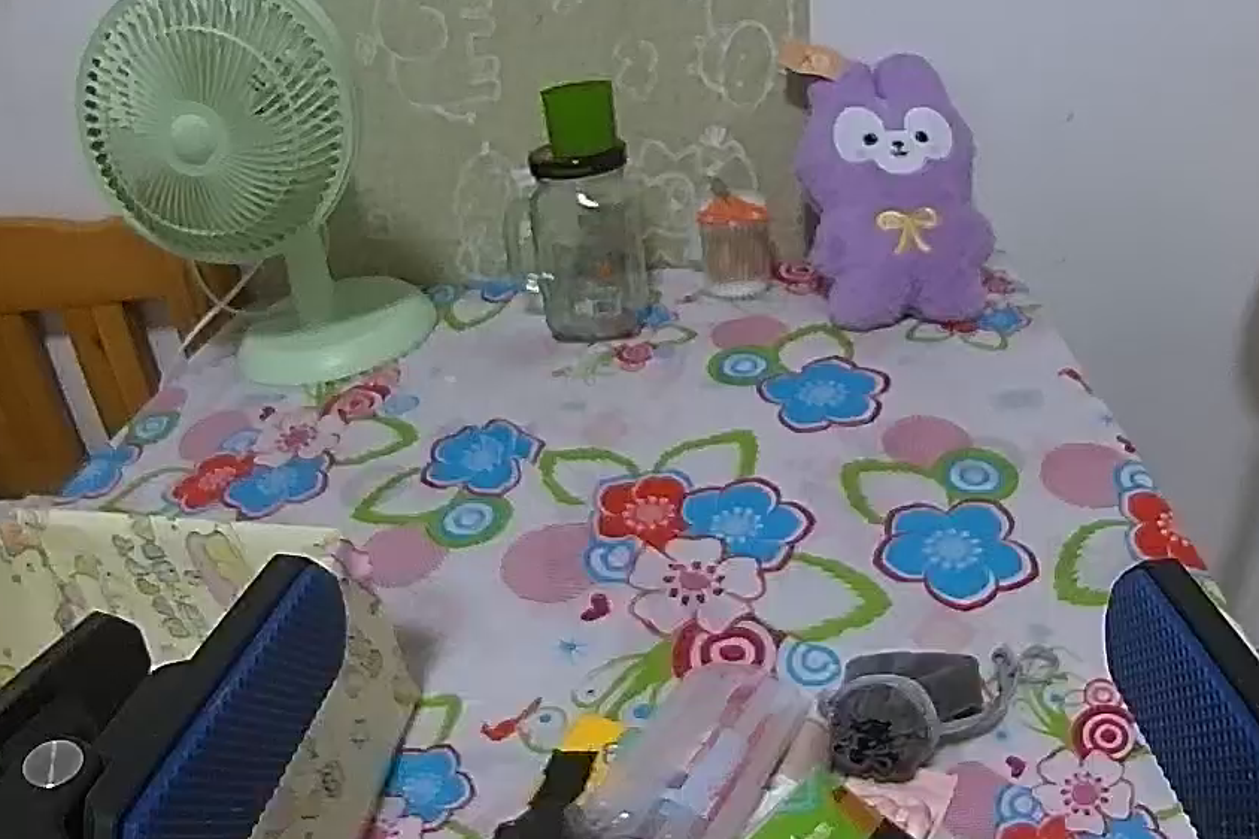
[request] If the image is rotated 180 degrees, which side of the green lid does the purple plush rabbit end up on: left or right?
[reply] Left.
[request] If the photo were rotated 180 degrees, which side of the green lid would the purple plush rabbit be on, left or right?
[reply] Left.
